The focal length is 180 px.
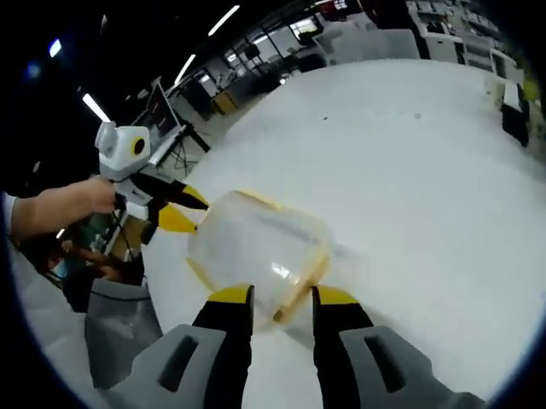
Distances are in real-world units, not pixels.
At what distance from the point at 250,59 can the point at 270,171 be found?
196.31 inches

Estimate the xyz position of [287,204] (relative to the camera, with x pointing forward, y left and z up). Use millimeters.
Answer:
(277, -10, 5)

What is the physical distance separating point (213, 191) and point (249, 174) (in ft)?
0.377

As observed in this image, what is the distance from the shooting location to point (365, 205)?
0.207m

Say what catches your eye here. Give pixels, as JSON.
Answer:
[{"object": "container", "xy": [256, 246]}]

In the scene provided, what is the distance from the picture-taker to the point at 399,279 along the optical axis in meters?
0.140

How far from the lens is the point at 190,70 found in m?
3.835

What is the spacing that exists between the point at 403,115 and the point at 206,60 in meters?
5.999

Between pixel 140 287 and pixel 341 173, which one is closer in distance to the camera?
pixel 341 173

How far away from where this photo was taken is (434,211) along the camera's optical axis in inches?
5.95

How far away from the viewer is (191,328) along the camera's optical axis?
0.053 m

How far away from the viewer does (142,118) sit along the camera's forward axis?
364.4 centimetres

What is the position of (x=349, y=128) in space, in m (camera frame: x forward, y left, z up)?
(0.313, -0.135, 0.155)

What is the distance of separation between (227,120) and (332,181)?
15.521 feet

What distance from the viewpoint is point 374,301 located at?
14.1 cm

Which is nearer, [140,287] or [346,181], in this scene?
[346,181]

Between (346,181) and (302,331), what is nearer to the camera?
(302,331)

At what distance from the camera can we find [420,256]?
0.456 ft
